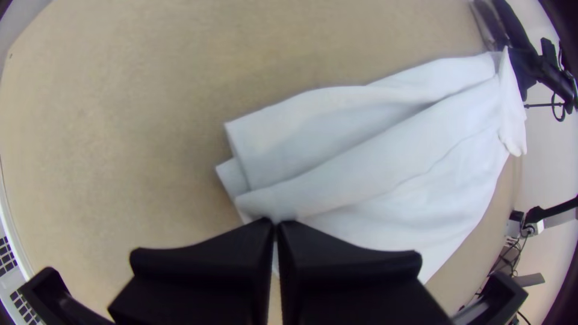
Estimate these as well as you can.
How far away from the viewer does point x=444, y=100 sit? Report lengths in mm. Close to 131 mm.
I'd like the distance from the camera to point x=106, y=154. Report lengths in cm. That's 9.9 cm.
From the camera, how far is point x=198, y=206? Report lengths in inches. I'd say 4.5 in.
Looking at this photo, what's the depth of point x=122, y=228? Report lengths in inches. It's roughly 4.1 in from the lens.
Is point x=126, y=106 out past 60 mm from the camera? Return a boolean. true
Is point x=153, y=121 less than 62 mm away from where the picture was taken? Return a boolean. false
